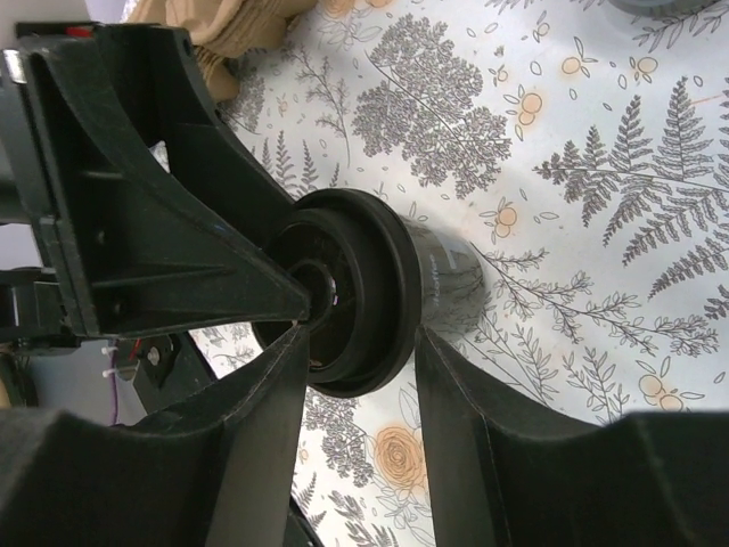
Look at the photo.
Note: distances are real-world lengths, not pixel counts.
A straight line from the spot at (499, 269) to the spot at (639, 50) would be 12.0cm long.
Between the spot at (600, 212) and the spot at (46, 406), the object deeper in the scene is the spot at (46, 406).
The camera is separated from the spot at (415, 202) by 28.0cm.
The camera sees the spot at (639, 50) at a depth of 20.3cm.
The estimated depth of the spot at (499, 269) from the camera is 24.5cm.
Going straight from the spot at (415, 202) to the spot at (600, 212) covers 10.7cm.
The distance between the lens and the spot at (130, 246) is 16.4cm.
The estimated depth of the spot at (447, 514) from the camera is 9.1cm.
